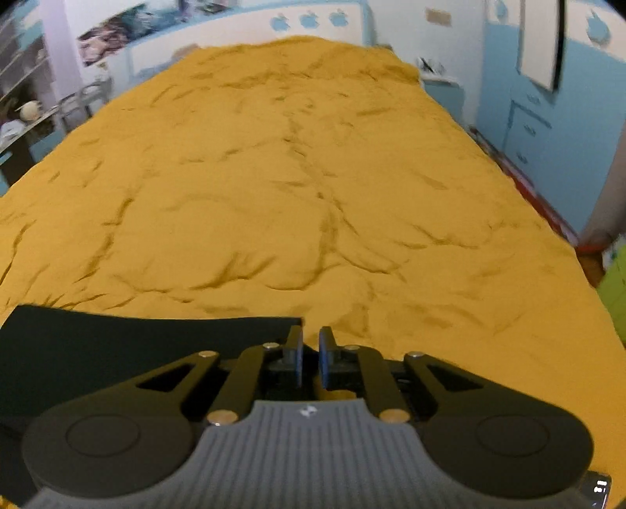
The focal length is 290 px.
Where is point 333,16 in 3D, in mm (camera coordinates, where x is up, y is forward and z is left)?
(1251, 1111, -115)

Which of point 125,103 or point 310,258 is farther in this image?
point 125,103

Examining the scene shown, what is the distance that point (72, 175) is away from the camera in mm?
571

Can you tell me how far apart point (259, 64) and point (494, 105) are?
1.31 metres

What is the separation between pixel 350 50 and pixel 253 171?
35.22 inches

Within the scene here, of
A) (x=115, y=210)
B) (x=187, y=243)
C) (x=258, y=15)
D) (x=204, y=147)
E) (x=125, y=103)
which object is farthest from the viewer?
(x=258, y=15)

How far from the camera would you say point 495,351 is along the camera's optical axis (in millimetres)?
188

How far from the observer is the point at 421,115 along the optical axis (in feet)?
1.97

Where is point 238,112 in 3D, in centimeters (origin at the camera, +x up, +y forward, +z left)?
(38.3, 67.2, 18.7)

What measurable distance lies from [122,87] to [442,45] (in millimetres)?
1946

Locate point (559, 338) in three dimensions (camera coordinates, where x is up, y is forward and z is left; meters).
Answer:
(-0.067, 0.182, -0.215)

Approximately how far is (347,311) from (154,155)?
554 millimetres

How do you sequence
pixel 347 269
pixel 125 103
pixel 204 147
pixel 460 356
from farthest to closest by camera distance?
pixel 125 103 > pixel 204 147 > pixel 347 269 > pixel 460 356

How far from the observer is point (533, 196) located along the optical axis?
1.17 meters

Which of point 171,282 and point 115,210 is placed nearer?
point 171,282

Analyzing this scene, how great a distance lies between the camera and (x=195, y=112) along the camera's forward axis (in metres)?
0.76

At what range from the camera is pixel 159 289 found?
27.1cm

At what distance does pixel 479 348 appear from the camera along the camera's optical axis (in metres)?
0.19

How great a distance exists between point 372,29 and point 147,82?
113.9cm

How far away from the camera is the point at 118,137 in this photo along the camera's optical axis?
72.4 centimetres

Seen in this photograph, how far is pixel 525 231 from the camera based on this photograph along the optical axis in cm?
28.2

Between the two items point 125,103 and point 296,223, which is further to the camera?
point 125,103

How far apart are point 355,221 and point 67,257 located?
0.41m
